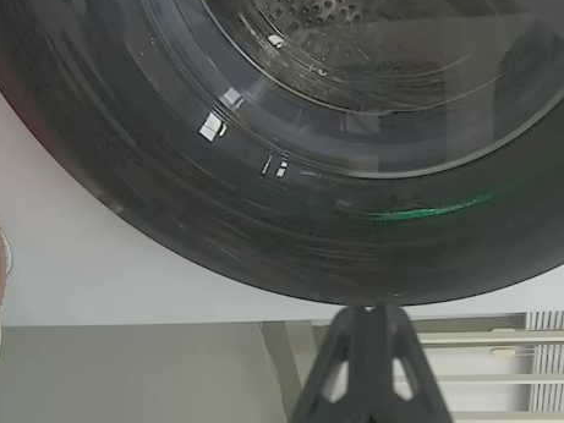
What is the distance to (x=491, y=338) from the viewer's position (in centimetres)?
167.0

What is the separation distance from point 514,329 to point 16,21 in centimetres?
155.5

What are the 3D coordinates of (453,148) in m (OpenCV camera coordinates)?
(0.130, -0.047, 0.443)

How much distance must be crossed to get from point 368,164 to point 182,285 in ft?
0.60

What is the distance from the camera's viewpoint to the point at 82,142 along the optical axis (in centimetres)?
44.0

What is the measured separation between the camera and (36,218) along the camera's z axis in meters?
0.50

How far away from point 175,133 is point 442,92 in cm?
19.7

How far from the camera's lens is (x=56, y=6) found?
407 mm

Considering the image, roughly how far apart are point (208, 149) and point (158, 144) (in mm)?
36

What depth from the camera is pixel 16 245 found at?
51.7 centimetres

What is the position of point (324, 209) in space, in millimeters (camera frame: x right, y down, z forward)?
(35, 0, 473)

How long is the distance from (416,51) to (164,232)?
22.9 cm

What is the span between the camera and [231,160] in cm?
46.8

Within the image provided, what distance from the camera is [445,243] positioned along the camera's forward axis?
17.65 inches

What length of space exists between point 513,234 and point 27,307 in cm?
41.4

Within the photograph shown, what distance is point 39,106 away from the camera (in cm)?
43.2

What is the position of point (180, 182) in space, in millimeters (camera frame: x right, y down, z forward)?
(-72, -20, 461)

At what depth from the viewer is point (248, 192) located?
473 mm
